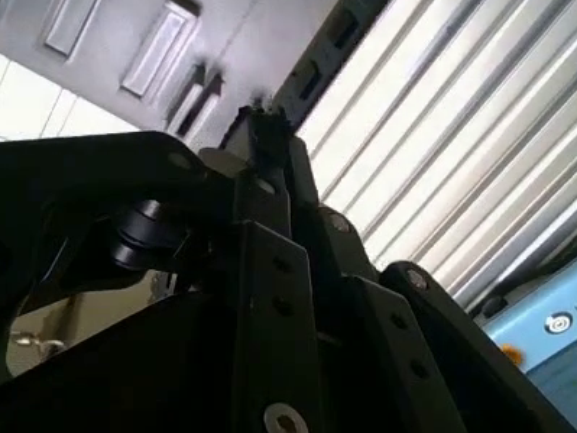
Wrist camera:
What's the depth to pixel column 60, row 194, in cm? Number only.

8.5

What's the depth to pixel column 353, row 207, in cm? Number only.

35.8

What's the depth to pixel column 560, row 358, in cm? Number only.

39.2

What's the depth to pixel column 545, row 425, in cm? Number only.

8.9

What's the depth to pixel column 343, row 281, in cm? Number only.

10.3

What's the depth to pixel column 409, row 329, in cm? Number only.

9.3

